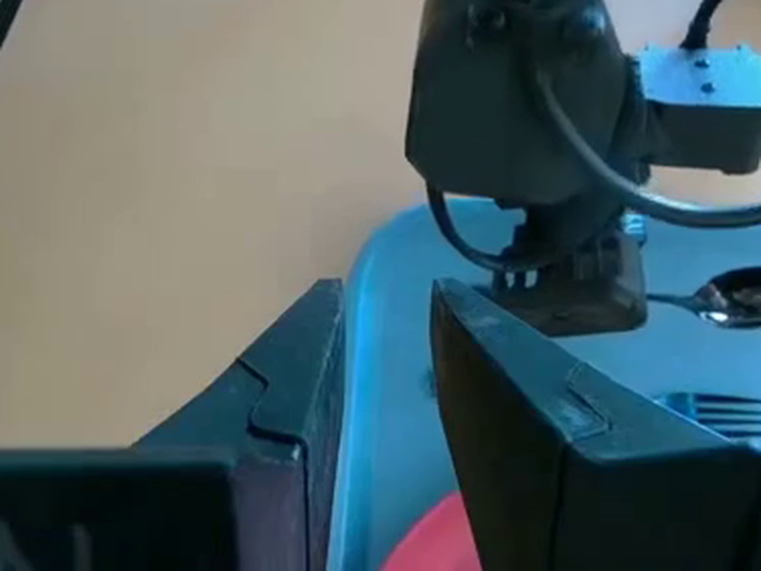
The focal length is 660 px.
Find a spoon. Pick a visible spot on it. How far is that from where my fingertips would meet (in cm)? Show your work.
Where the fingertips would meet: pixel (402, 321), depth ~ 10.9 cm
Spoon: pixel (753, 296), depth ~ 30.7 cm
Ahead = object depth - fingertip depth = 30.7 - 10.9 = 19.8 cm
Right of the fingertips ~ 18.5 cm
Down from the fingertips ~ 2.3 cm
Straight-line distance = sqrt(ahead**2 + right**2 + down**2) = sqrt(19.8**2 + 18.5**2 + 2.3**2) = 27.2 cm
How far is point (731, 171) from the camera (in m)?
0.26
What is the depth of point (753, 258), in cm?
41.3
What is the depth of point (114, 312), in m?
0.42
